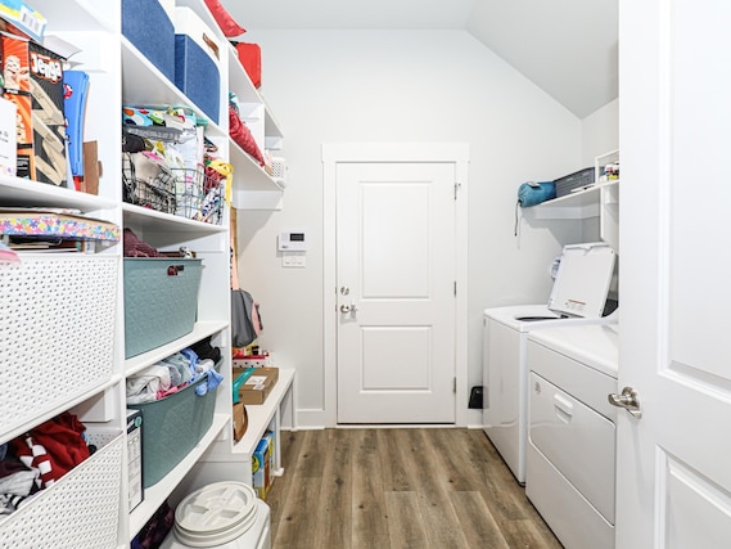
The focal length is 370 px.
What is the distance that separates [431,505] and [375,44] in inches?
118

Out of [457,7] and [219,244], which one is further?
[457,7]

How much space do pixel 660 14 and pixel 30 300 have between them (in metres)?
1.31

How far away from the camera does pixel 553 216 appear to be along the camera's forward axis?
9.20 ft

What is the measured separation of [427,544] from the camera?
1.65 meters

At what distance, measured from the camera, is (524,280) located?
2.84 meters

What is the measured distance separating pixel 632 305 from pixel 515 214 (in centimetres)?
202

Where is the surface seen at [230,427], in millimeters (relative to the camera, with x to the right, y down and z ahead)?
(-547, 618, 1490)

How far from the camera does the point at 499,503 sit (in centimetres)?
193

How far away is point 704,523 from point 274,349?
2.46m

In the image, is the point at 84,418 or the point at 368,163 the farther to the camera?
the point at 368,163

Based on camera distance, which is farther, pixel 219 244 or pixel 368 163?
pixel 368 163

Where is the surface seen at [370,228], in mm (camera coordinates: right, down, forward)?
(35, -345, 2781)

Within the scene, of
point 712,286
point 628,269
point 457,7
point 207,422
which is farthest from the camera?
point 457,7

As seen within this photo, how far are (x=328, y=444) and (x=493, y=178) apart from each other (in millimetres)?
2259

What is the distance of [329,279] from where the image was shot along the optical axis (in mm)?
2758

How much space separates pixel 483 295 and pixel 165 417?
7.58 ft

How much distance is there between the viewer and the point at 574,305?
2.35m

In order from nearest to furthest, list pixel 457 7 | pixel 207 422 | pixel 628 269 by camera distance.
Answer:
pixel 628 269
pixel 207 422
pixel 457 7

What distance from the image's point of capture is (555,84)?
2.65 m

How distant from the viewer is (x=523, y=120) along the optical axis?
2804 mm

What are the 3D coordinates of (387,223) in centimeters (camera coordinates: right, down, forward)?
(16, -38, 278)

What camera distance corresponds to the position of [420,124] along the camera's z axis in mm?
2772
